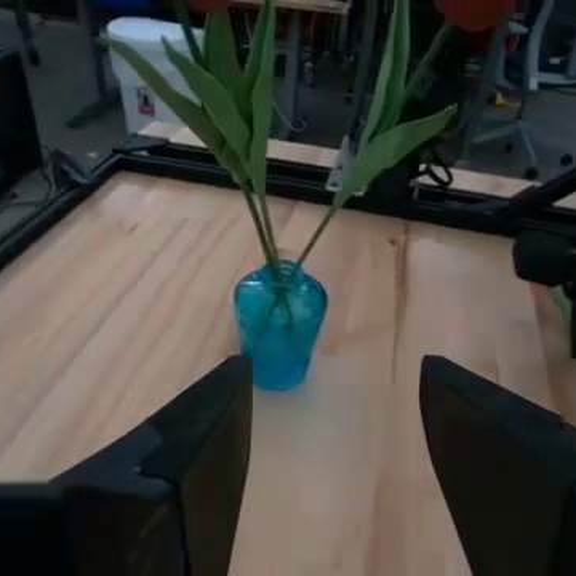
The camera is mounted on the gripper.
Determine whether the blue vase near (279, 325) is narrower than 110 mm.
Yes
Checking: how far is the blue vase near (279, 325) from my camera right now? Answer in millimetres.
~374 mm
